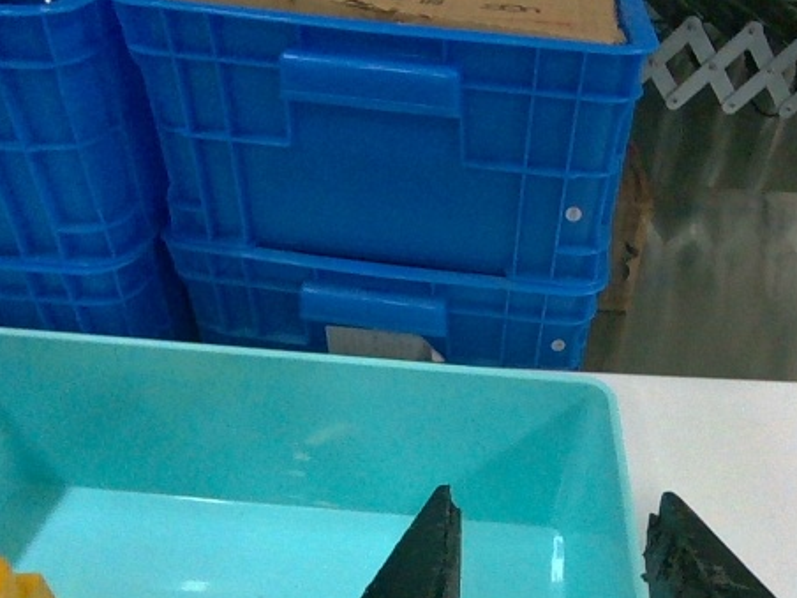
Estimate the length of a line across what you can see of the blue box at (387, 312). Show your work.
Physical size ~ 29.8 cm
Edges: (186, 288), (587, 336)
Size in the image = sqrt((587 - 186)**2 + (336 - 288)**2) = 404 px
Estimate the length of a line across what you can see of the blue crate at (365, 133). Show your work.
Physical size ~ 29.8 cm
Edges: (165, 148), (631, 114)
Size in the image = sqrt((631 - 165)**2 + (148 - 114)**2) = 467 px
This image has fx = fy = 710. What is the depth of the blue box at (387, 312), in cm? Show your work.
Distance from the camera = focal length * physical size / size in the image = 710 * 29.8 / 404 = 52.4 cm
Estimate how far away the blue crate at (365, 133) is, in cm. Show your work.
Distance from the camera = focal length * physical size / size in the image = 710 * 29.8 / 467 = 45.3 cm
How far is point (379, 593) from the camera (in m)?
0.078
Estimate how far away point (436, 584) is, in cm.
7.9
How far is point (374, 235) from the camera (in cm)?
48.1
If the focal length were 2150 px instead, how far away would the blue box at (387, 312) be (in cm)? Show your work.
Distance from the camera = focal length * physical size / size in the image = 2150 * 29.8 / 404 = 158.6 cm
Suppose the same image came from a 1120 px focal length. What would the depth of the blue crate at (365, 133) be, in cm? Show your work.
Distance from the camera = focal length * physical size / size in the image = 1120 * 29.8 / 467 = 71.5 cm
